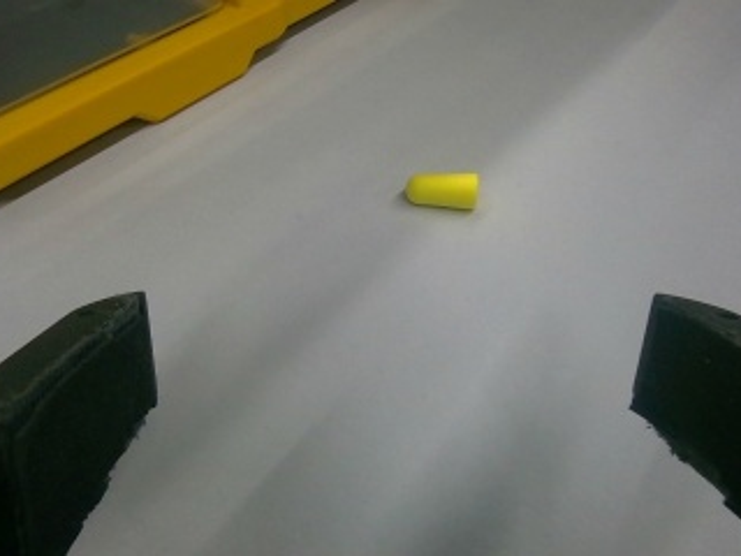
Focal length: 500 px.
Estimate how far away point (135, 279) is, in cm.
16.6
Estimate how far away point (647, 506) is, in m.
0.123
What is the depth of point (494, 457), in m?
0.131
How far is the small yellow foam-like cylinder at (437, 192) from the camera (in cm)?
17.4
